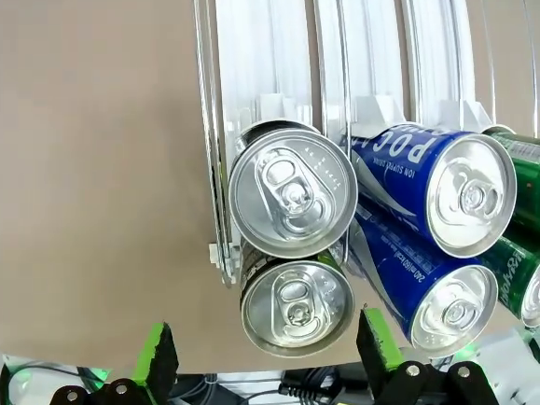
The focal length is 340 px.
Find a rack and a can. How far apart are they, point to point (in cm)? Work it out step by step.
Rack: at (312, 60), depth ≈ 22.3 cm
Can: at (292, 178), depth ≈ 13.0 cm
Gap across the image ≈ 10.6 cm
Depth gap = 22.3 − 13.0 = 9.3 cm
Total distance = √(gap across the image² + depth gap²) = √(10.6² + 9.3²) = 14.1 cm
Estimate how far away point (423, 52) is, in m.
0.219
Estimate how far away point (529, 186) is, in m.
0.125
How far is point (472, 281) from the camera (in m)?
0.127
